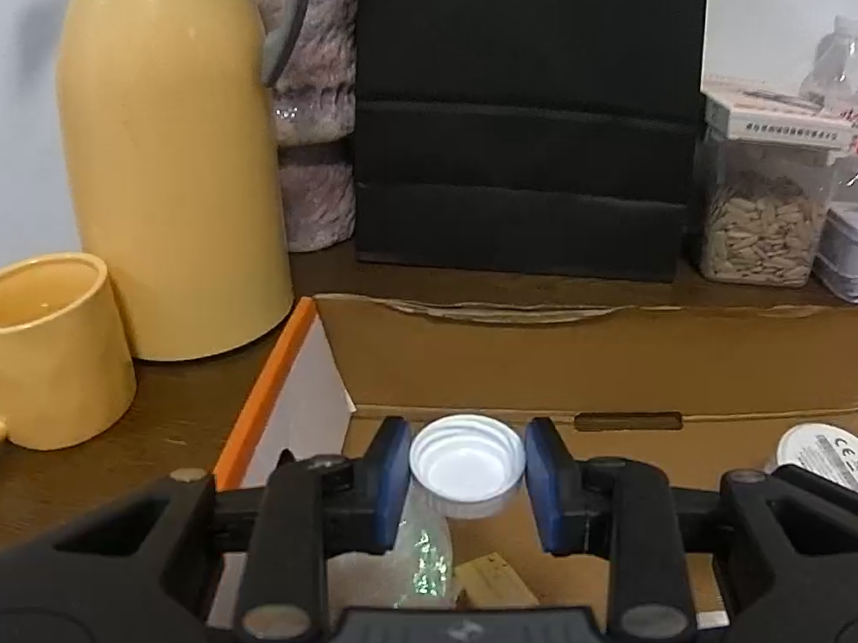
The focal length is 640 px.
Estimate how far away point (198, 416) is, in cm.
32.6
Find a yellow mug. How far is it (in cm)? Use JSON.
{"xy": [35, 350], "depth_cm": 26.3}
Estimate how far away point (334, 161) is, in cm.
49.3
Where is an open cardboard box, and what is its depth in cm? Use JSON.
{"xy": [605, 329], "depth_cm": 30.0}
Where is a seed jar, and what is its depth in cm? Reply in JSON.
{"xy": [765, 212], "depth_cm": 43.8}
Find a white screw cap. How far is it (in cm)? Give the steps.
Position in the image: (467, 464)
Edge pixels: (467, 414), (467, 520)
Apparent size = 520 - 414 = 106 px
Real size ~ 2.3 cm
Depth = focal length * real size / apparent size = 640 * 2.3 / 106 = 13.9 cm
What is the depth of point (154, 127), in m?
0.312
